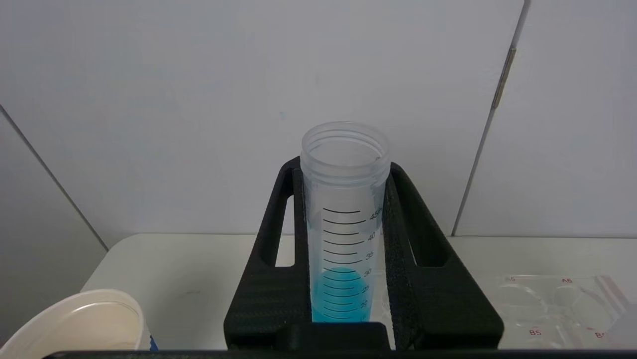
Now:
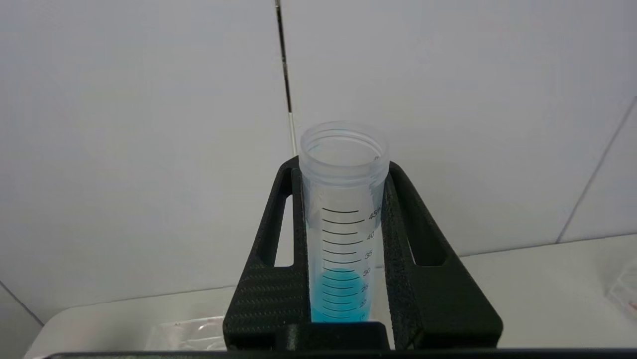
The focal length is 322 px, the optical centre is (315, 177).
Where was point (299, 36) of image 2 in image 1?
out of view
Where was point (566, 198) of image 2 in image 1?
out of view
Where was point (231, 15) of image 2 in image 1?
out of view
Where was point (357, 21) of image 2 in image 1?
out of view
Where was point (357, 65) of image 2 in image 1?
out of view
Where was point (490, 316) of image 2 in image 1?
on the gripper
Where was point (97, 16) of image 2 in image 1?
out of view
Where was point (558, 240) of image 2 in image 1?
out of view
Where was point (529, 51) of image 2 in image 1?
out of view
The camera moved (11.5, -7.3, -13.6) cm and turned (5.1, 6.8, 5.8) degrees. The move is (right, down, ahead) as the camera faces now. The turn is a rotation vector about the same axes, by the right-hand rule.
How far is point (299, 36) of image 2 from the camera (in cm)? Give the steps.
Match in image 1: out of view, so can't triangulate
Depth ≈ 28.8 cm
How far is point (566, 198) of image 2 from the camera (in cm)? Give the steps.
Match in image 1: out of view, so can't triangulate
Depth ≈ 45.3 cm
